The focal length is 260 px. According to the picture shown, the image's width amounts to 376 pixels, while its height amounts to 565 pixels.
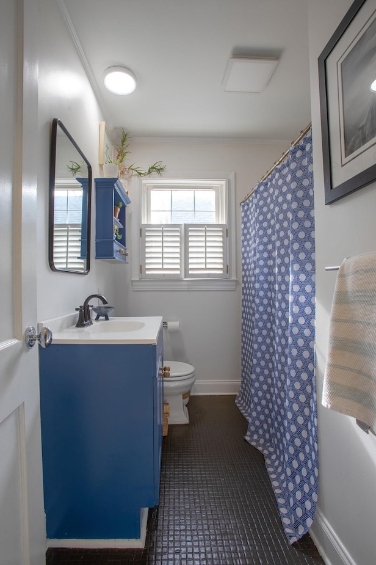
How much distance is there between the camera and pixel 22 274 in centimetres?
70

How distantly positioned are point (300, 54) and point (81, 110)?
142 cm

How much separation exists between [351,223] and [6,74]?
110 cm

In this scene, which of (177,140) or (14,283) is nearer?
(14,283)

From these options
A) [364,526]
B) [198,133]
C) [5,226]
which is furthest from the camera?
[198,133]

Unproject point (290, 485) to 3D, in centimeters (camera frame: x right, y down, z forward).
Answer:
(49, 98, 126)

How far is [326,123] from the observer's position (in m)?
1.03

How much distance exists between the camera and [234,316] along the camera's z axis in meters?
2.61

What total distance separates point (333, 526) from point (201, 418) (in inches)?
48.1

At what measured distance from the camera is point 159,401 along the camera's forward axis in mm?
1358

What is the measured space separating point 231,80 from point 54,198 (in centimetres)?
150

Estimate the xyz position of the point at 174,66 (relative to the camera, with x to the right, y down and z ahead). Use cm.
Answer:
(-9, -143, 173)

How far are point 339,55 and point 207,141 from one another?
1785mm

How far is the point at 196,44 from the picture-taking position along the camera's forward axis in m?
1.58

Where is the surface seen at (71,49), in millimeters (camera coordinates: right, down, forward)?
(-672, -1347, 1501)

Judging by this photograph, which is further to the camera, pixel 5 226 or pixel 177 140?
pixel 177 140

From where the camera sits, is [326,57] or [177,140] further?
[177,140]

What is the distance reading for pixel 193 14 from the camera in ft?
4.62

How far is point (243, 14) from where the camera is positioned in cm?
141

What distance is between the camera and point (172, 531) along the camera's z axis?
120cm

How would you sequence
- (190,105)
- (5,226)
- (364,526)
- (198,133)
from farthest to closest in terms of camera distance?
(198,133), (190,105), (364,526), (5,226)

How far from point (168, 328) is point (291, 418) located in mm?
1398

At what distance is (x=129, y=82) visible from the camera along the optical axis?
1808 millimetres
